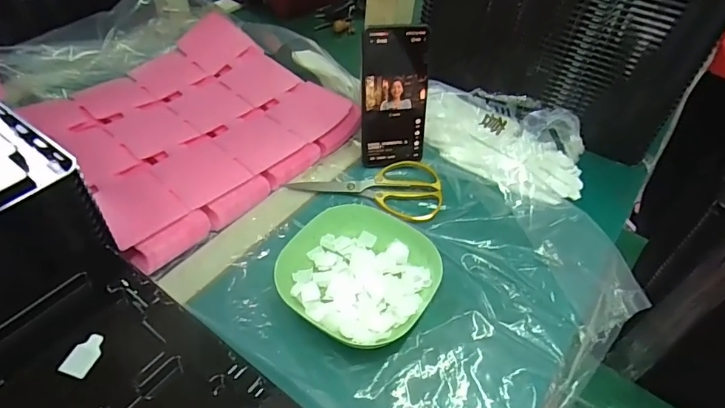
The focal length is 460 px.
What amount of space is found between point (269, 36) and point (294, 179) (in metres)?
0.262

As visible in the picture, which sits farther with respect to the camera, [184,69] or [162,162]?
[184,69]

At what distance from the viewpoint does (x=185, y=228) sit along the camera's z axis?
47.2 centimetres

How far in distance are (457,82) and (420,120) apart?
0.479 ft

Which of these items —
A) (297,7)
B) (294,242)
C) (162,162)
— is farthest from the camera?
(297,7)

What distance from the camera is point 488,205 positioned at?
20.66 inches

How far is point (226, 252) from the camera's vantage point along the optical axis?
46.9 cm

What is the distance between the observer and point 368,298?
43.0 cm

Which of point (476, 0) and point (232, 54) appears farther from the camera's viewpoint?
point (232, 54)

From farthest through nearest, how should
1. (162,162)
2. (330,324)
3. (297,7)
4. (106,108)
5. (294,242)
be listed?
(297,7) > (106,108) > (162,162) > (294,242) > (330,324)

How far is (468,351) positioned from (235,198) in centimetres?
29.0

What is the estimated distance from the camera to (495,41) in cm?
60.5

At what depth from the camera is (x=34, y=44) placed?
0.664 m

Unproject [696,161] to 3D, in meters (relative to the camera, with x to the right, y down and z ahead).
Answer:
(0.697, -0.089, 0.953)

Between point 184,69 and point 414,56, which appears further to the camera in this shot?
point 184,69

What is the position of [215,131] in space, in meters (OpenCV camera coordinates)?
(-0.185, -0.091, 0.576)

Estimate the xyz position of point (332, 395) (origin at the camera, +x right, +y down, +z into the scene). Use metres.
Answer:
(-0.024, 0.156, 0.374)

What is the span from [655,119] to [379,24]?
0.355 m

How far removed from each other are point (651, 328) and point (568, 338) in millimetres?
406

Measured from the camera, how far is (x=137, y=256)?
1.467ft

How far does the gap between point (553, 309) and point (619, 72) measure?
301 mm

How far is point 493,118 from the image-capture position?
1.891 ft

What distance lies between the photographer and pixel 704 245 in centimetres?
58.8
